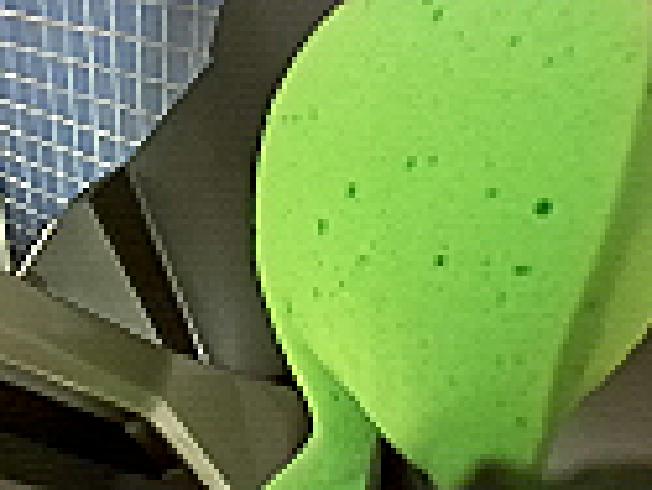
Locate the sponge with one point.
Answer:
(472, 221)

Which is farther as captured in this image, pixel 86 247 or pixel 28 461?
pixel 86 247

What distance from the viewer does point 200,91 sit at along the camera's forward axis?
36.8 centimetres

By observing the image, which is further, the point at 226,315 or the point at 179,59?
the point at 179,59

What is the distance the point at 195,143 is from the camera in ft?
1.230

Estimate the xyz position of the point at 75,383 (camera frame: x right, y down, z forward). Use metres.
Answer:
(-0.108, 0.060, 0.200)

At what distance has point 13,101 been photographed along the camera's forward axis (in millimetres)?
865

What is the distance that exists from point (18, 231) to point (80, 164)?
30.5 cm

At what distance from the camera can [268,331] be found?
0.354m

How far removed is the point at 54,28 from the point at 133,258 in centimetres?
56.3

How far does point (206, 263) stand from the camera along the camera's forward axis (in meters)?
0.381

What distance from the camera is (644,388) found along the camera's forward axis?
19.7 centimetres

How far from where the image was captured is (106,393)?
205 mm

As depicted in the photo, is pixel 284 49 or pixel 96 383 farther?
pixel 284 49

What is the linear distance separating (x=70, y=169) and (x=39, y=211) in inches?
6.18

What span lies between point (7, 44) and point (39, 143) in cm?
17.1

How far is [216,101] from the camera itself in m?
0.354

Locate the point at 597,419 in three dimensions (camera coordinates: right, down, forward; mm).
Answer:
(130, 84, 210)
